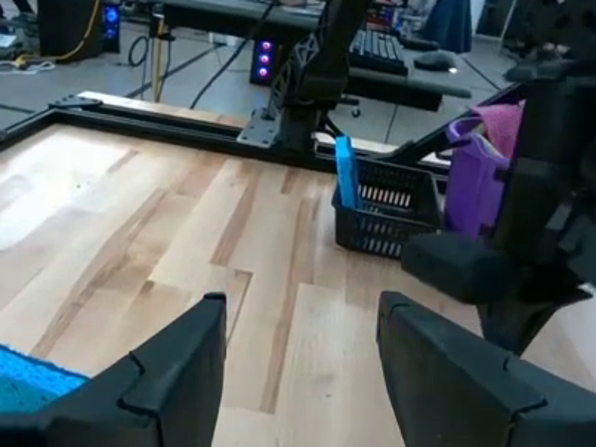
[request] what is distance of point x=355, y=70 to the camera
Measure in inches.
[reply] 42.5 in
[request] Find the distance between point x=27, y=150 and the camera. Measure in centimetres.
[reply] 60.2 cm
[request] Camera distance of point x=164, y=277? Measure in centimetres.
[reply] 42.2 cm
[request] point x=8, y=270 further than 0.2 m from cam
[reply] Yes
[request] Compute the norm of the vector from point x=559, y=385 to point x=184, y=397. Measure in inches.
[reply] 2.0 in
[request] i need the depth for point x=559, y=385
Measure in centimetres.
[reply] 6.7 cm
